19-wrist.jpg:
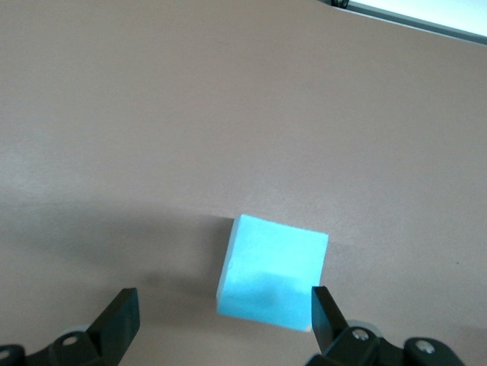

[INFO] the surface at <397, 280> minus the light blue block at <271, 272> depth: 2.4 inches
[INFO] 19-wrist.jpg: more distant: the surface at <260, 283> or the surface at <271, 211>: the surface at <271, 211>
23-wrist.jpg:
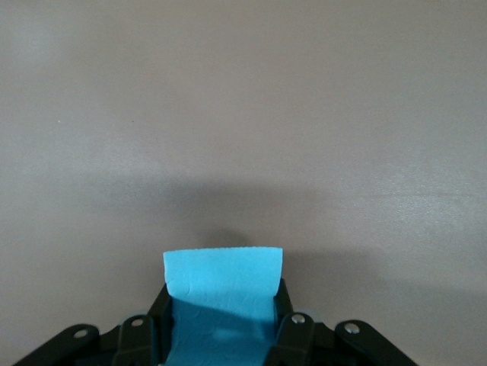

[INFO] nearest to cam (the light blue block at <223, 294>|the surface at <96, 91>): the light blue block at <223, 294>
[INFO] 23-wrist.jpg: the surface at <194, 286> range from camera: 5.3 inches
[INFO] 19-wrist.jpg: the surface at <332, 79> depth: 10.8 inches
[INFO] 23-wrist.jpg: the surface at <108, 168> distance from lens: 10.9 inches
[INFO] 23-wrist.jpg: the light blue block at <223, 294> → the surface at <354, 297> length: 5.4 inches
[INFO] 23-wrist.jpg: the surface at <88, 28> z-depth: 11.4 inches
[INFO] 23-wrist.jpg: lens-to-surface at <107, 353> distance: 4.1 inches
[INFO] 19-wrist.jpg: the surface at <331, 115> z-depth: 10.5 inches
